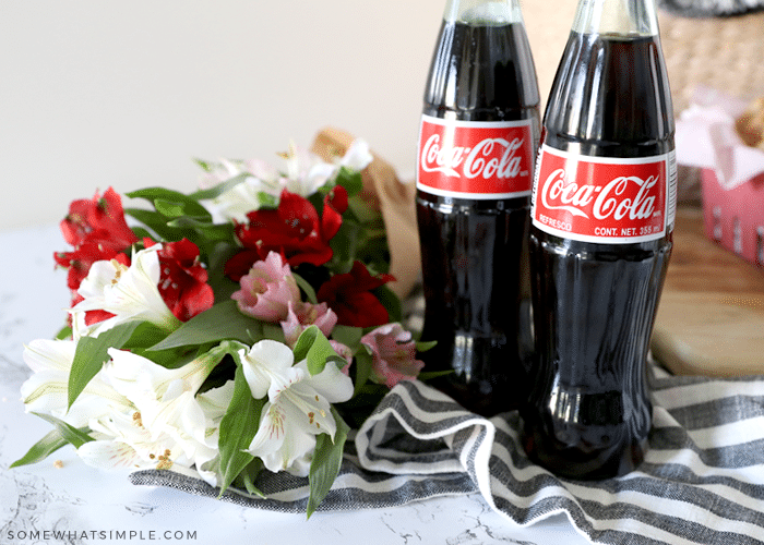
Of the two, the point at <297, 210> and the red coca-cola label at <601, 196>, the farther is the point at <297, 210>.
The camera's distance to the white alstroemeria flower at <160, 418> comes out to 472 mm.
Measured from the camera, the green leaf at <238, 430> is 475 mm away.
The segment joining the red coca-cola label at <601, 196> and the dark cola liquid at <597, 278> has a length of 39 mm.
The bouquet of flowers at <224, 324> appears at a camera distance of 502 mm.
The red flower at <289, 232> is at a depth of 563 mm.
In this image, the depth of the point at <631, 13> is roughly 471 mm.
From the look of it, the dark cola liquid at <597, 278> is 491 mm from the camera.
